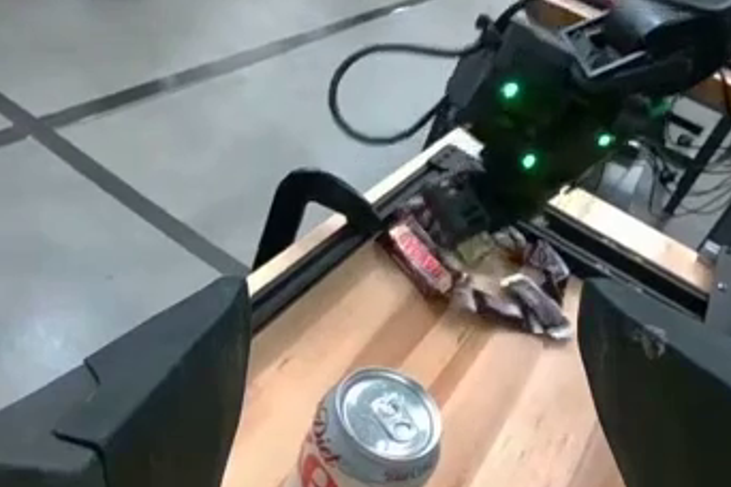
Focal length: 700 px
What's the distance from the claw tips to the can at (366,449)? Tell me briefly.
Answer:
roughly 23.3 cm
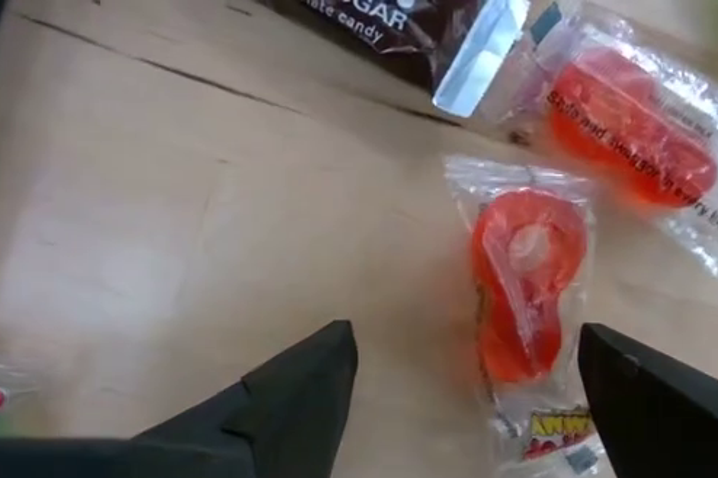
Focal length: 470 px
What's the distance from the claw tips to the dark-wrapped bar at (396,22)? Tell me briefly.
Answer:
roughly 7.2 cm
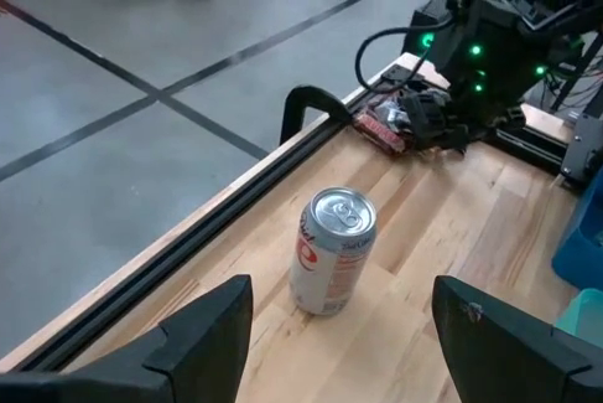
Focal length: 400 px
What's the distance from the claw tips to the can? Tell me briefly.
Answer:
roughly 21.3 cm
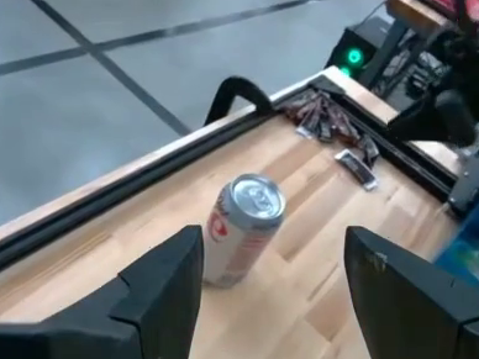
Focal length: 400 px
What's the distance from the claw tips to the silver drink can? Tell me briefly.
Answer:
roughly 25.1 cm
